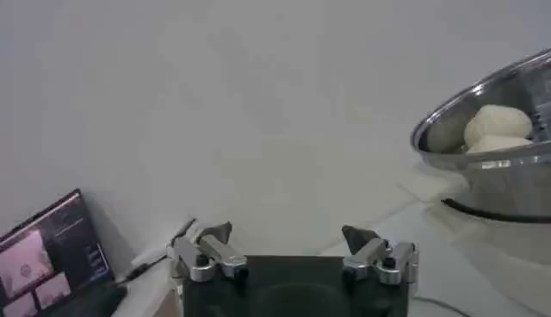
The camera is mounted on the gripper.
- how far away is point (121,134) from the camera in this shot
- Approx. 70.0 centimeters
- So how far away from us is point (231,176) in this picture?
- Approx. 69.5 centimeters
- Depth of point (170,60) from the viewer?
- Approx. 64.9 centimeters
- distance from point (483,255) to point (231,176)?
- Approx. 50.8 centimeters
- please estimate depth for point (140,29)
- Approx. 64.2 centimeters
